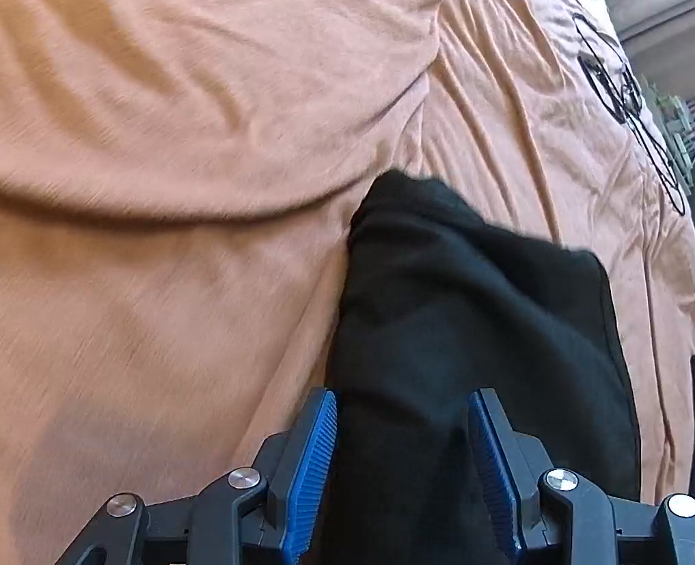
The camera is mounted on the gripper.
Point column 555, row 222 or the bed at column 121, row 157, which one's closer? It's the bed at column 121, row 157.
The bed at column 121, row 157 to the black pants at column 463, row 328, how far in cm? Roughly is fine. Looks like 13 centimeters.
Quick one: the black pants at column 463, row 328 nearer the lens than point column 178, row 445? no
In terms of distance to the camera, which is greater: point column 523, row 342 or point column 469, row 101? That would be point column 469, row 101.
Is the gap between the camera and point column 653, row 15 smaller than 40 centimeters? no
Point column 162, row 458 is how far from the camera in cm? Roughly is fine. Point column 162, row 458 sits about 11 centimeters away.
